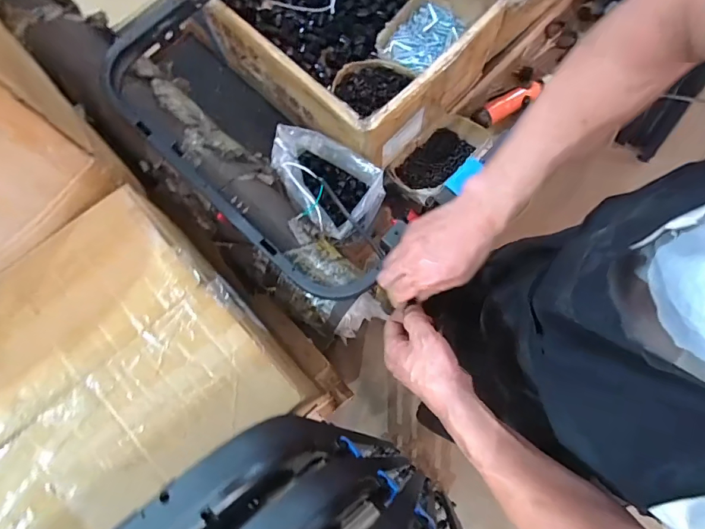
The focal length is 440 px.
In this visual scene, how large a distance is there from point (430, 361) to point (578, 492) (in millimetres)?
181

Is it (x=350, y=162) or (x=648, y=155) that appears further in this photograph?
(x=648, y=155)

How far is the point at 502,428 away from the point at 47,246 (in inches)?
21.55

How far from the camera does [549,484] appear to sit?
0.381m

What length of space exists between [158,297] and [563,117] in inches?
17.92

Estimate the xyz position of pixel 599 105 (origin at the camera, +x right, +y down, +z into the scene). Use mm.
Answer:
(221, -140, 385)

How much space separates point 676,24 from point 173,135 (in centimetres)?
56.8

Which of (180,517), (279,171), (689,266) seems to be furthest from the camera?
(279,171)

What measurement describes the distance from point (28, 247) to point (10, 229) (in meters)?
0.030

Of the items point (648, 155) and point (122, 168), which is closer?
point (122, 168)

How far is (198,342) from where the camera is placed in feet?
1.586

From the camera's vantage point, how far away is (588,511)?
1.175ft

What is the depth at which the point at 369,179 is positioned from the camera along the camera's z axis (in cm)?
69.2

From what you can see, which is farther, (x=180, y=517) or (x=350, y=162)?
(x=350, y=162)

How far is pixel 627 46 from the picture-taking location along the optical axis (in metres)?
0.366

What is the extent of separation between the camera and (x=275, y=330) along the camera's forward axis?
730mm

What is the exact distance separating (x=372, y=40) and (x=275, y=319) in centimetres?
54.0

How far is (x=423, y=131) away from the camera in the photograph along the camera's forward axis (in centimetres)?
79.5

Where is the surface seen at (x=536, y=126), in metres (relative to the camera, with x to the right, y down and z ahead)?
(0.179, -0.133, 0.420)

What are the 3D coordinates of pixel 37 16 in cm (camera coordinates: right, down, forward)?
(-46.2, -36.3, 69.5)

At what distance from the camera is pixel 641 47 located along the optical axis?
363 mm

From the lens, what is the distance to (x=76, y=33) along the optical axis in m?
0.694

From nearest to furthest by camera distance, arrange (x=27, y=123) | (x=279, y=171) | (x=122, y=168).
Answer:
(x=27, y=123) → (x=122, y=168) → (x=279, y=171)
